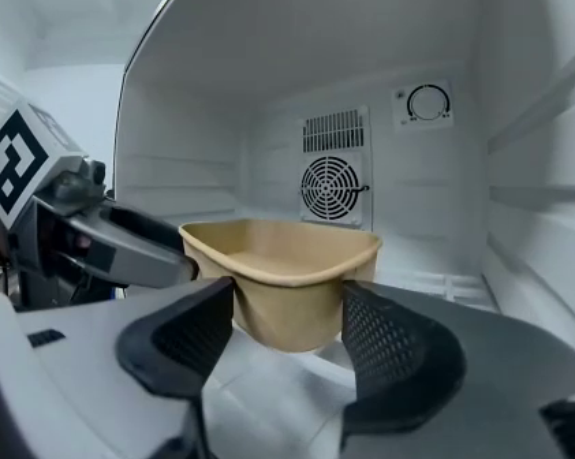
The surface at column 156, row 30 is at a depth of 11.1 centimetres.
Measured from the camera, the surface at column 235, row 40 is 13.2 centimetres away.
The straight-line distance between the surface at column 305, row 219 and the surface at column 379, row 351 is 22.1 centimetres.
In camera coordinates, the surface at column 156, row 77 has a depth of 17.8 centimetres.
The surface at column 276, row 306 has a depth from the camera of 10.0 centimetres.
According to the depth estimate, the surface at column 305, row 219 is 28.5 centimetres from the camera.
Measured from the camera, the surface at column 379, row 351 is 7.2 centimetres away.
